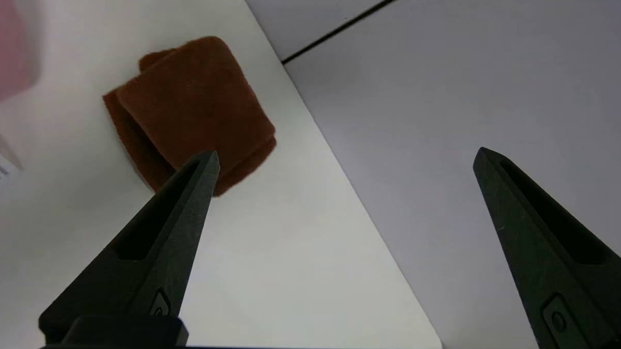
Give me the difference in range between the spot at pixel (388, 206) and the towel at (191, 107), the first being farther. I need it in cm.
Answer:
About 11.8 cm.
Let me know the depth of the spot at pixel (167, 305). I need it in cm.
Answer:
About 8.0 cm.
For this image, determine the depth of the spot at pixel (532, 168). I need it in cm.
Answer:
About 18.3 cm.
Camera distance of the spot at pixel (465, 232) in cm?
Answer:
About 25.8 cm.
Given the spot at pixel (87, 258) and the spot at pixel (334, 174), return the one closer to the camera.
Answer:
The spot at pixel (87, 258).
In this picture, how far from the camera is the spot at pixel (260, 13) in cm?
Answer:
About 28.1 cm.
